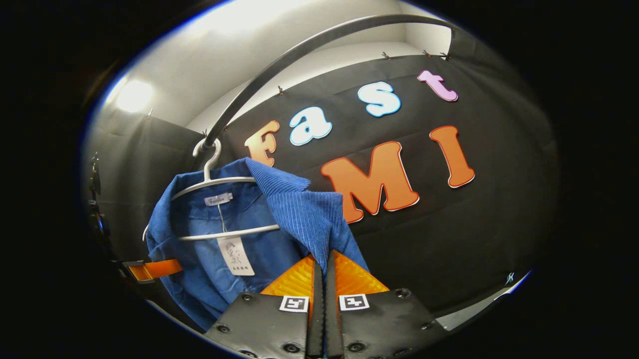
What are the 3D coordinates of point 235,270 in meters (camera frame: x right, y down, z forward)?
(-0.144, 0.167, 0.204)

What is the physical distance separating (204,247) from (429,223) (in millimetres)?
788

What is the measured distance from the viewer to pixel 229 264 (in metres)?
0.207

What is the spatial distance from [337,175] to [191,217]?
610 mm

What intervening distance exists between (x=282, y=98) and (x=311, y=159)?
2.009ft

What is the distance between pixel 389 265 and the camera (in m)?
0.635

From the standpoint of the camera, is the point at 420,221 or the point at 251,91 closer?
the point at 251,91

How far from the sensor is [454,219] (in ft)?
1.767

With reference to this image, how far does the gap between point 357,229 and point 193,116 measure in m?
2.750

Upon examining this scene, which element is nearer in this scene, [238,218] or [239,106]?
[239,106]

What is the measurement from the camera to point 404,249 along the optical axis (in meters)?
0.615

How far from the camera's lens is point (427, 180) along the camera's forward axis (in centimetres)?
60.3

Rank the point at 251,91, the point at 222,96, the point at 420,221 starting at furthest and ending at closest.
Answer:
the point at 222,96
the point at 420,221
the point at 251,91

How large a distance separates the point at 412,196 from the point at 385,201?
12.8 cm

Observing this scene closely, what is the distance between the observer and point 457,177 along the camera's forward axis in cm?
54.9

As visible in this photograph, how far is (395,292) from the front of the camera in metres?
0.061

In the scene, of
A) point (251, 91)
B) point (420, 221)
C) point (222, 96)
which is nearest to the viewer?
point (251, 91)

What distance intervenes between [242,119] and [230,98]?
38.10 inches

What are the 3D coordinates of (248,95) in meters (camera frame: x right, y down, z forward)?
(-0.093, -0.127, 0.162)

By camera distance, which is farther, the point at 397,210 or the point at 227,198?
the point at 397,210

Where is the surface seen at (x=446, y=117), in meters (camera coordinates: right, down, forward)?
(0.667, -0.402, 0.594)

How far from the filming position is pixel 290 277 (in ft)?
0.300

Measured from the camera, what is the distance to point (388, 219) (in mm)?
642
